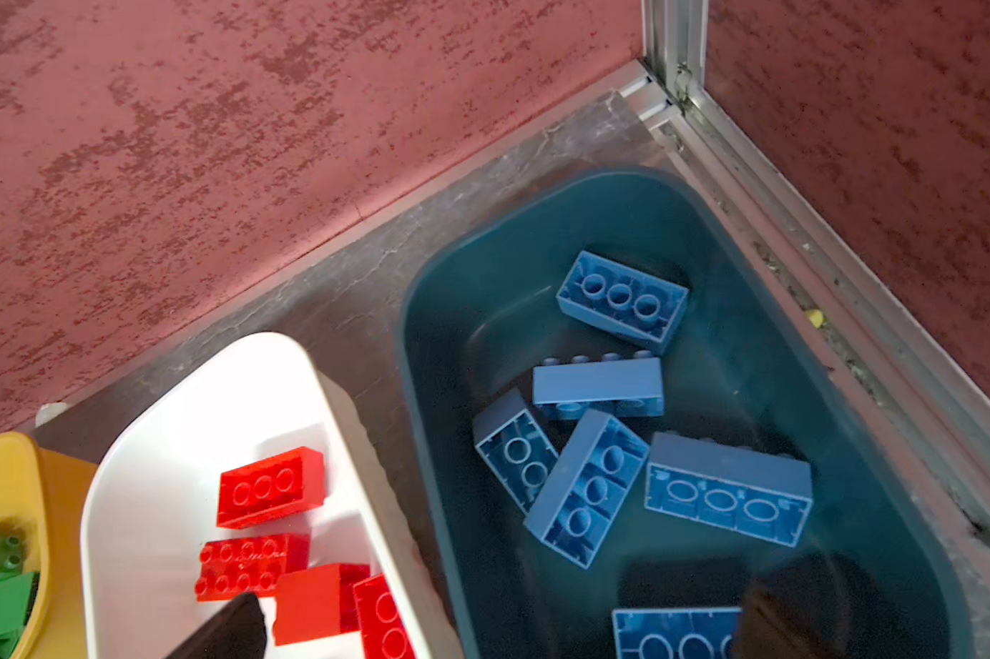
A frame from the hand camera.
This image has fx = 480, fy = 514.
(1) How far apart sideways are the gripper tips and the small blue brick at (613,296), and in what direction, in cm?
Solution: right 7.1cm
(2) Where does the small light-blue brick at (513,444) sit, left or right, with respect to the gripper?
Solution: right
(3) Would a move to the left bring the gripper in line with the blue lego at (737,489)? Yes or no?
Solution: no
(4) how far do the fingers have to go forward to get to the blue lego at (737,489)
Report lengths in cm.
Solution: around 10.0cm
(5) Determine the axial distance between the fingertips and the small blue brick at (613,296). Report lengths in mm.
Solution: around 193mm
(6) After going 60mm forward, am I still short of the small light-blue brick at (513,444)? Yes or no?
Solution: yes
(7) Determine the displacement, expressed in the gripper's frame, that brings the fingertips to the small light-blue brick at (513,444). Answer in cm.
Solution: right 1.3cm; down 6.9cm; forward 14.3cm
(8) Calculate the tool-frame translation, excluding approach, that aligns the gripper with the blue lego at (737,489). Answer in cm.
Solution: right 10.9cm; down 6.0cm
